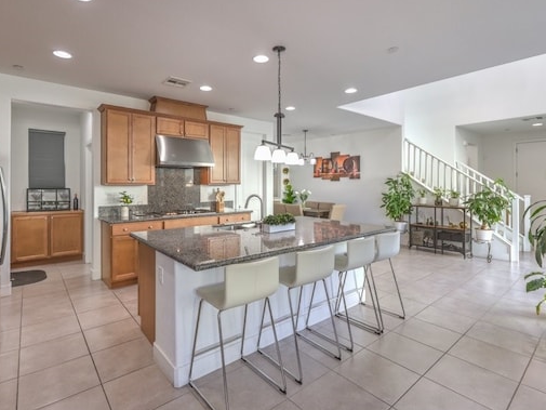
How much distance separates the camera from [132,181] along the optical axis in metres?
4.27

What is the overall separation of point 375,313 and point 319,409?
136cm

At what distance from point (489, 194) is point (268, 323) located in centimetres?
506

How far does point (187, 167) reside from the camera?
495cm

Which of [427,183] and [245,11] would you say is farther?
[427,183]

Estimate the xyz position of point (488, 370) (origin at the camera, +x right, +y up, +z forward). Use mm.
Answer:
(1562, -1208, 2386)

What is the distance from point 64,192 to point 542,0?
262 inches

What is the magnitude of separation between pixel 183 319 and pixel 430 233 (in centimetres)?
607

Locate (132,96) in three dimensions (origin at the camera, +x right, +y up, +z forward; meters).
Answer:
(-2.12, 1.63, 4.46)

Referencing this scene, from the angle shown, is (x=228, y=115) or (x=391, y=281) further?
(x=228, y=115)

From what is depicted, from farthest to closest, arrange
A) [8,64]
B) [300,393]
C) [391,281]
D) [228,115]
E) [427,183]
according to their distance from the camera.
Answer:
[427,183] > [228,115] > [391,281] > [8,64] > [300,393]

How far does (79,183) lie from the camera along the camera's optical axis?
18.1ft

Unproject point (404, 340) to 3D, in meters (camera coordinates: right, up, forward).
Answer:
(1.14, -1.18, 2.80)

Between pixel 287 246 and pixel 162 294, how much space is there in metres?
0.99

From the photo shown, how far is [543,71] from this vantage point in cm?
601

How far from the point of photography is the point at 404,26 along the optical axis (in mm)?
2709

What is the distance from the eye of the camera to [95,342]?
2.57 metres

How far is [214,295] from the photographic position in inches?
78.5

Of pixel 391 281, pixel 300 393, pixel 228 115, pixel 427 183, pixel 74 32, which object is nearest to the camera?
pixel 300 393

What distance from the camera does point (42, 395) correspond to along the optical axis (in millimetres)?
1910

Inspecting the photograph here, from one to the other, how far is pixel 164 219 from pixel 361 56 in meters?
3.15

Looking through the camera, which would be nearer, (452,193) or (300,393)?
(300,393)

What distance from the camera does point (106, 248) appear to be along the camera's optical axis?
3.97 metres
